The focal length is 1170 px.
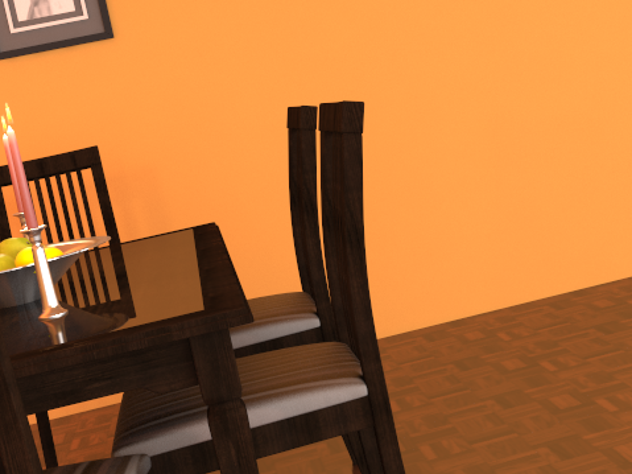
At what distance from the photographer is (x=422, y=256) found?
3.79 m

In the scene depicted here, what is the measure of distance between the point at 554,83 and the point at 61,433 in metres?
1.88

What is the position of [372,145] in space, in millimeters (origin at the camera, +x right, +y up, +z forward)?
(182, 292, 3734)

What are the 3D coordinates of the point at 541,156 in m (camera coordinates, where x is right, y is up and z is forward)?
(0.74, 0.26, 3.80)

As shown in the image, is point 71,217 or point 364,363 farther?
point 71,217

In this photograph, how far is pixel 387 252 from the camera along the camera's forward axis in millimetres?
3774

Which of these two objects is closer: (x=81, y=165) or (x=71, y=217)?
(x=81, y=165)

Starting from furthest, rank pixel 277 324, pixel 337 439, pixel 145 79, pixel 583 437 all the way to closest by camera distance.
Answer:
pixel 145 79, pixel 337 439, pixel 583 437, pixel 277 324

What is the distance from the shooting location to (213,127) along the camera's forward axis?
12.0ft

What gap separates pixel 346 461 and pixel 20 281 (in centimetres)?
100

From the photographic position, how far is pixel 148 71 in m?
3.63

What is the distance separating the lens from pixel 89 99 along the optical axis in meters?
3.62

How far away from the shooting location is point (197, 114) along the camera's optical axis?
366cm

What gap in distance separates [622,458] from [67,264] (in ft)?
3.68

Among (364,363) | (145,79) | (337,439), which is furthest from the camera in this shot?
(145,79)

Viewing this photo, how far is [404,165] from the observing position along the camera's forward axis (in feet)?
12.3

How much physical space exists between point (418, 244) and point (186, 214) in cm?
75

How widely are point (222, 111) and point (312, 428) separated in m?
2.08

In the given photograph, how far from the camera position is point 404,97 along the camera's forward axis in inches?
147

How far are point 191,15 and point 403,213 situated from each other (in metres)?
0.91

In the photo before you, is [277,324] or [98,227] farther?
[98,227]

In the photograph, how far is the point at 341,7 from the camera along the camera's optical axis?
145 inches

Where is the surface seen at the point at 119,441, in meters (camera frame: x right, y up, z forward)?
(-0.27, -0.28, 1.67)
